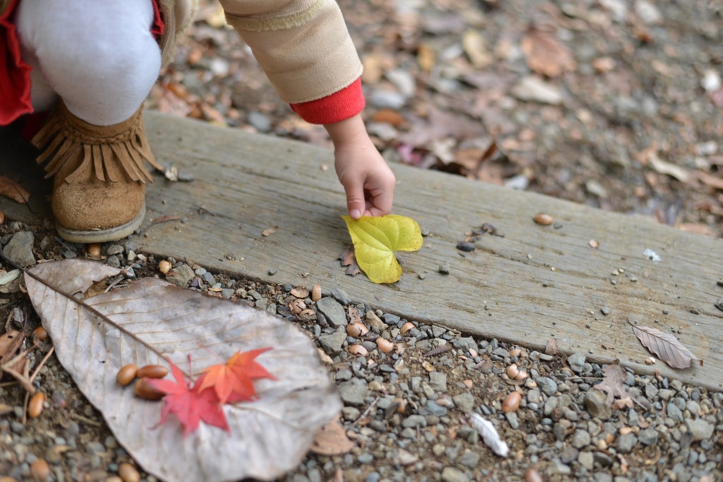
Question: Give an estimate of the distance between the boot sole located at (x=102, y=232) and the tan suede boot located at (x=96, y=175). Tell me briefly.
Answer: They're about 45 millimeters apart.

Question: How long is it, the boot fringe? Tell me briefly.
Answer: Best guess, 105 millimeters.

